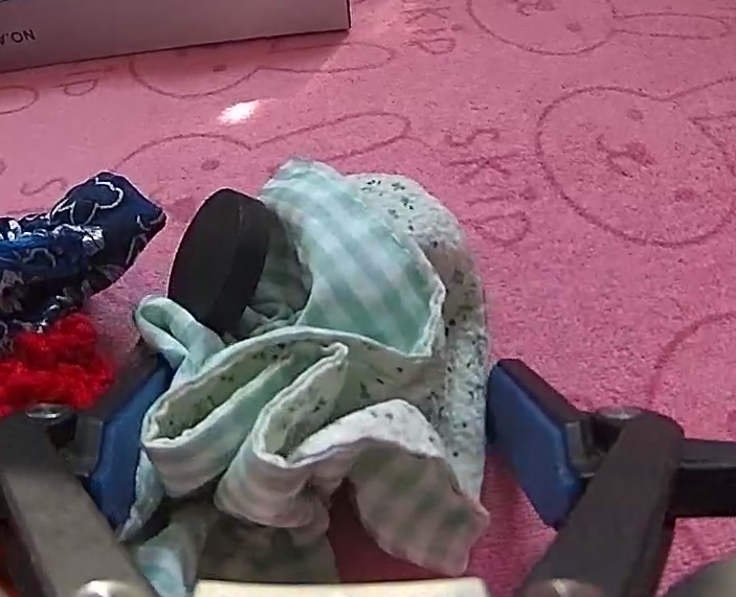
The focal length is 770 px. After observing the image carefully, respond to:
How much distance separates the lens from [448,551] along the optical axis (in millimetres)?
118

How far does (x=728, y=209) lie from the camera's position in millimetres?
207

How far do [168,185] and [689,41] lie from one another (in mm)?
201

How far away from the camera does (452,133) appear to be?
0.243m

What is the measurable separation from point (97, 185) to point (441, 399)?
0.331 feet

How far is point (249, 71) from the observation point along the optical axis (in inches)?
10.97

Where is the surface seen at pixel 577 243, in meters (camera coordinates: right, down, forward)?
(0.056, -0.014, 0.204)

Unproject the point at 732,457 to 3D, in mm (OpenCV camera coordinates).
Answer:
(45, 21, 89)

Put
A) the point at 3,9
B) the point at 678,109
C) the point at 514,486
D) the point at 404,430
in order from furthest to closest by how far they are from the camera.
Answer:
the point at 3,9
the point at 678,109
the point at 514,486
the point at 404,430

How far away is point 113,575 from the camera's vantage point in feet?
0.210

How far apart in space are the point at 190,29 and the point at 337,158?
0.322 ft

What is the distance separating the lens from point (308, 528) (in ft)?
0.385

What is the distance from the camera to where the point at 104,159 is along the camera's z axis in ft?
0.809

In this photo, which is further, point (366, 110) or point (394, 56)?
point (394, 56)

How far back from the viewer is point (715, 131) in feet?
0.764

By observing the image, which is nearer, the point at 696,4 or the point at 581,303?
the point at 581,303

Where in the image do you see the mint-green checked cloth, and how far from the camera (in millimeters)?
(351,371), 117 millimeters
